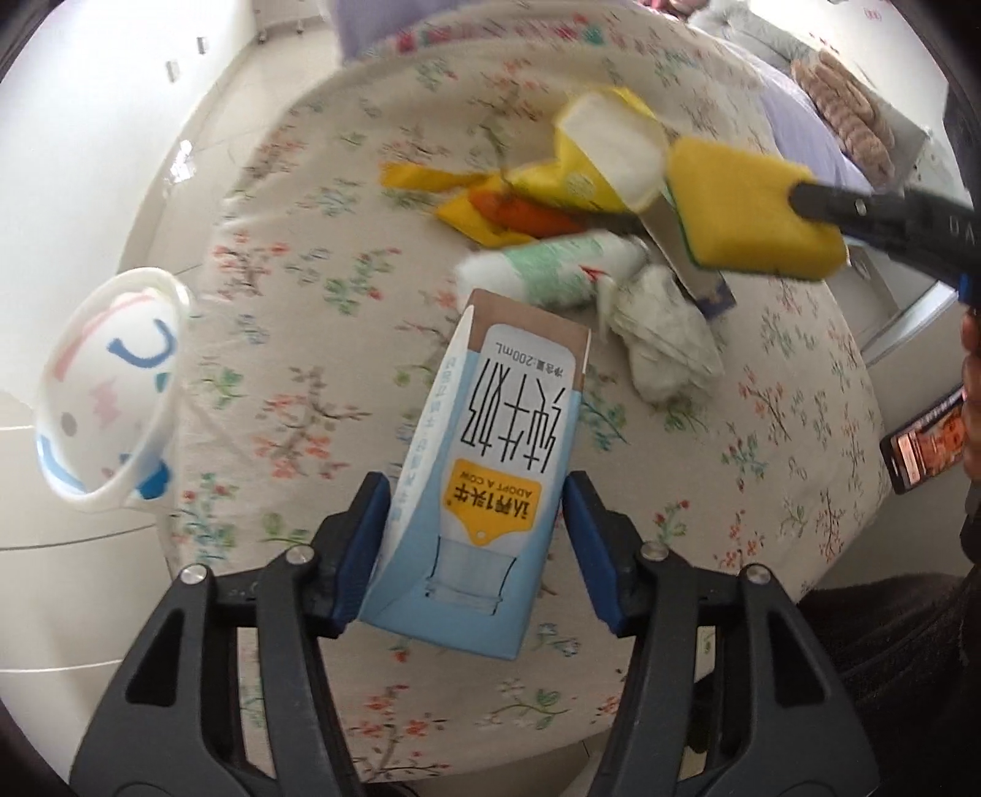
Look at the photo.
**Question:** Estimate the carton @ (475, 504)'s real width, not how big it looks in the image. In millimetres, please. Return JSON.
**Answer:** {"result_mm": 47}

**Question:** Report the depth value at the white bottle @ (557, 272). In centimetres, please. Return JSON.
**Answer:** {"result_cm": 18.0}

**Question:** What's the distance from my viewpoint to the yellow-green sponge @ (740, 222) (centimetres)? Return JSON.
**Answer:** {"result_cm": 11.0}

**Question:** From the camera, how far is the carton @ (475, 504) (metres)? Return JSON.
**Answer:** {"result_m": 0.103}

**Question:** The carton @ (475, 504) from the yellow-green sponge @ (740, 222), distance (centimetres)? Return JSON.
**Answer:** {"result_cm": 14.2}

